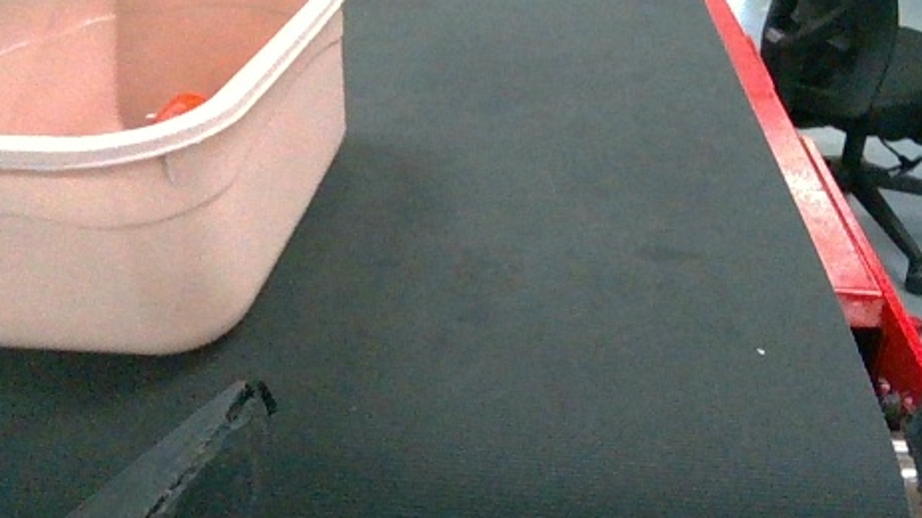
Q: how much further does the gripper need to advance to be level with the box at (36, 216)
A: 232mm
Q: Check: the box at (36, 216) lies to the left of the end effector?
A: yes
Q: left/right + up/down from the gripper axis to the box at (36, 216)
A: 228mm left / 106mm down
